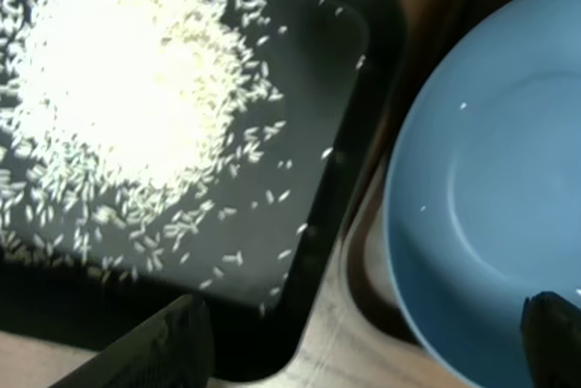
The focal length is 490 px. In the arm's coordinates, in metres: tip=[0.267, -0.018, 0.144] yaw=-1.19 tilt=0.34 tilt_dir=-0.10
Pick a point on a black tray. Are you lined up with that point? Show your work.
Black tray: at (50, 304)
Where the gripper would land: (313, 167)
Error right in the image ≈ -0.122 m
Error up in the image ≈ -0.061 m
Image right, in the arm's axes = (cos(yaw), sin(yaw)) = (cos(-1.19), sin(-1.19)) = (0.372, -0.928)
Image up, in the arm's axes = (-sin(yaw), cos(yaw)) = (0.928, 0.372)
Move = error right × image right + error up × image up = -0.122 × (0.372, -0.928) + (-0.061) × (0.928, 0.372) = (-0.102, 0.091) m
Goal = tip + move = (0.267, -0.018) + (-0.102, 0.091) = (0.165, 0.073) m
Distance to move = √((-0.102)² + 0.091²) = 0.137 m
Lined up (within 0.02 m)? 0.137 ≥ 0.02, so no
